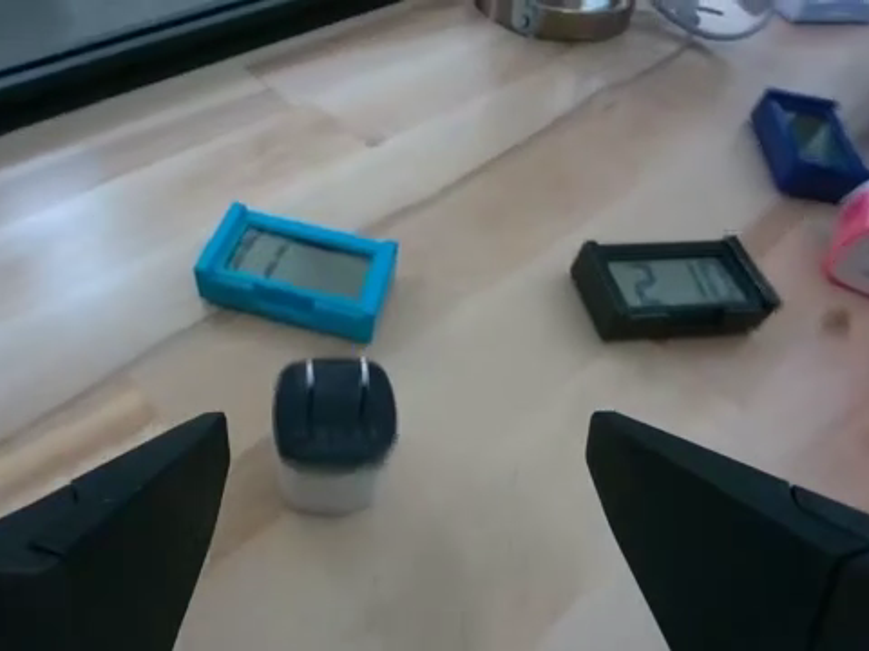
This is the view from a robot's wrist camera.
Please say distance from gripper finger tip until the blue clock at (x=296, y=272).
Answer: Approximately 10.0 cm.
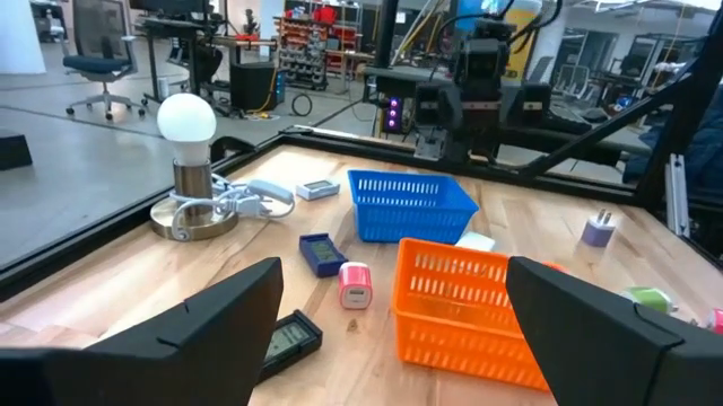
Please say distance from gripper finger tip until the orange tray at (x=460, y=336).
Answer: Approximately 17.1 cm.
